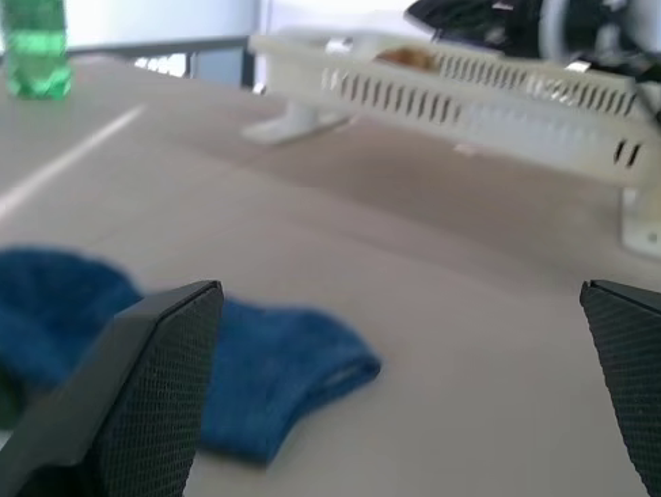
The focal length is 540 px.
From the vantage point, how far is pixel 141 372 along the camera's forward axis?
68 millimetres

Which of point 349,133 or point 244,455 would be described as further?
point 349,133

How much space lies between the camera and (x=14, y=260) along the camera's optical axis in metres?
0.233

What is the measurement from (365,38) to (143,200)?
384mm

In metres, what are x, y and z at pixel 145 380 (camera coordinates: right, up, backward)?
(-0.024, -0.017, -0.069)

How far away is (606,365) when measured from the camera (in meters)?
0.088

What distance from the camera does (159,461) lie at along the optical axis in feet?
0.239

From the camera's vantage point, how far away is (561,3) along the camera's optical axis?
0.375 m

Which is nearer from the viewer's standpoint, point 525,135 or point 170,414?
point 170,414

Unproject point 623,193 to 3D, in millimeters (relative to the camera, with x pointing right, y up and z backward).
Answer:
(273, 51, -488)

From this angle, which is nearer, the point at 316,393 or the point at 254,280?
the point at 316,393

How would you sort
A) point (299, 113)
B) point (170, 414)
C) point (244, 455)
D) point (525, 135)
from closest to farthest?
point (170, 414)
point (244, 455)
point (525, 135)
point (299, 113)

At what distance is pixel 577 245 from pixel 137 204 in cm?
32.2

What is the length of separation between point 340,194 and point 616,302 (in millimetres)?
355

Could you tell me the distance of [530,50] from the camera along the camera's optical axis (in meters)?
0.422

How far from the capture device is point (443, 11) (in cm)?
47.2

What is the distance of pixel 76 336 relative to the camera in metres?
0.230

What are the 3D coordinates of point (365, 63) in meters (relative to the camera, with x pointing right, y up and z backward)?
(0.026, 0.139, -0.403)

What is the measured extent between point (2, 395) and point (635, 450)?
0.205 metres

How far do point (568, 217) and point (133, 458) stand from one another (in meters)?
0.438

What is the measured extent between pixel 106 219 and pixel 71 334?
5.51 inches

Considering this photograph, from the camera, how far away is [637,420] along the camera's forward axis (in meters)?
0.080

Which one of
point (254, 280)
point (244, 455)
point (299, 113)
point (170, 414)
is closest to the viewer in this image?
point (170, 414)
